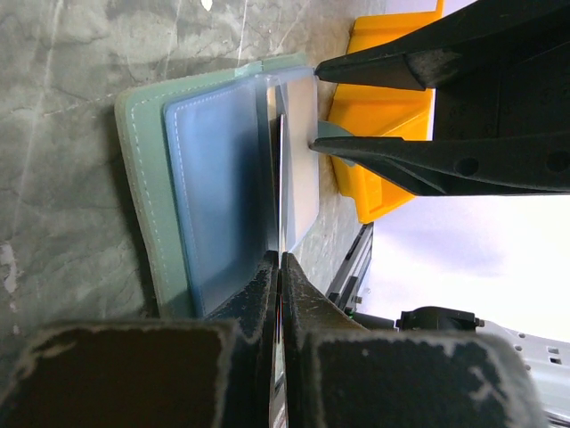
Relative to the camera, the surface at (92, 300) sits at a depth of 9 centimetres.
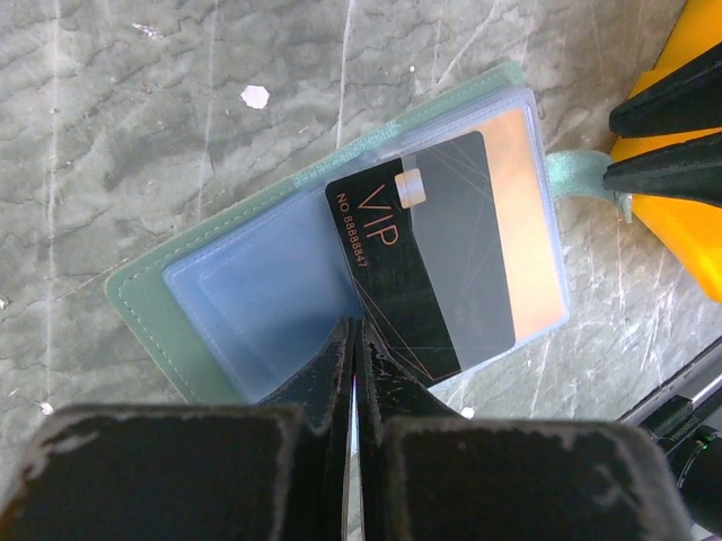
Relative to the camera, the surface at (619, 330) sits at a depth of 25 centimetres.
